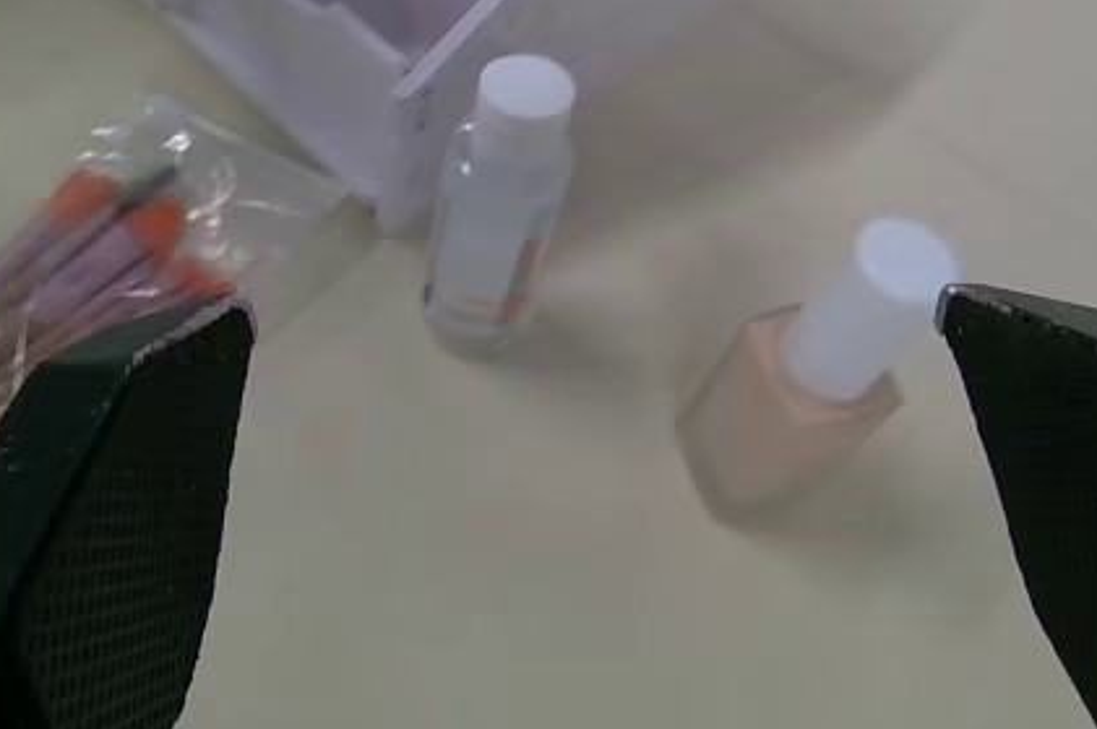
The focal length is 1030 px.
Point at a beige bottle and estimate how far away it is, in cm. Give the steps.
Location: (819, 371)
Edge pixels: (774, 312), (873, 430)
Span in pixels = √((873 - 774)² + (430 - 312)²) = 154 px
Actual span ≈ 3.7 cm
Distance = focal length × actual span / span in pixels = 1030 × 3.7 / 154 = 24.7 cm
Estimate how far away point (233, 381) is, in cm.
9.5
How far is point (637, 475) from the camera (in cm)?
29.8
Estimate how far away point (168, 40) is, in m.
0.367
